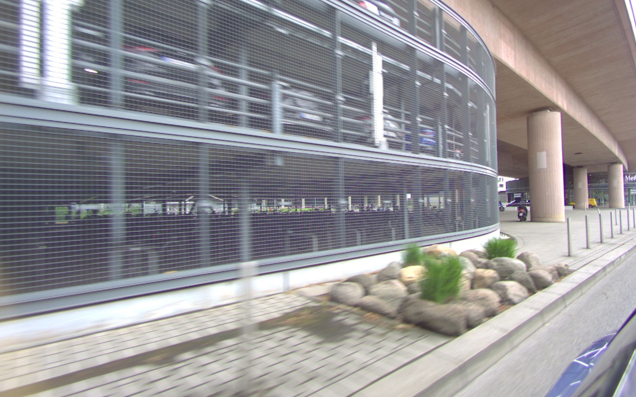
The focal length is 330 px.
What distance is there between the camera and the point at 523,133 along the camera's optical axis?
32.3m

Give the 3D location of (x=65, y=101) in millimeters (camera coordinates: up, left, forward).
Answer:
(964, 2601, 3415)

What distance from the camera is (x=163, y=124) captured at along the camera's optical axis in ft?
13.1

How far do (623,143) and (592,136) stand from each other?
25148 mm

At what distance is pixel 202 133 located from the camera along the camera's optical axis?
14.0ft

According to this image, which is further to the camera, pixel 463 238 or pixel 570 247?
pixel 570 247

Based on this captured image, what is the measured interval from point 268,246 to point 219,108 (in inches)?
268

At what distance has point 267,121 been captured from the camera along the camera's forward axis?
190 inches

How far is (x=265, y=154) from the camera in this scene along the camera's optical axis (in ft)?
17.1

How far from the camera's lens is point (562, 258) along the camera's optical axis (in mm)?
7531

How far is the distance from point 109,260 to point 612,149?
190 feet

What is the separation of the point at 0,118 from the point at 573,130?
40.4m

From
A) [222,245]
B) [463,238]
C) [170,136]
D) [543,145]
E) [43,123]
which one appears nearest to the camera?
[43,123]

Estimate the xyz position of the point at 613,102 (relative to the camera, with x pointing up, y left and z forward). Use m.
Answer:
(8.76, -28.14, 31.99)

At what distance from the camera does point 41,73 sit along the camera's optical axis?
3.28 metres

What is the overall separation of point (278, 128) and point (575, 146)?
4866 cm

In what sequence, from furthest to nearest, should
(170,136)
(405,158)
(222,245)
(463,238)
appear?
1. (222,245)
2. (463,238)
3. (405,158)
4. (170,136)

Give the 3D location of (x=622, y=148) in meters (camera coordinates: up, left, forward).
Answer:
(7.51, -47.41, 52.33)

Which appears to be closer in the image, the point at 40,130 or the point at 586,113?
the point at 40,130

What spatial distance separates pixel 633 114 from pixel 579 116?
17.4m

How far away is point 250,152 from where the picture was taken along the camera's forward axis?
5.28m

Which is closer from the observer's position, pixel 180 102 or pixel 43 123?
pixel 43 123

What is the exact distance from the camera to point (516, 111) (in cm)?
2456
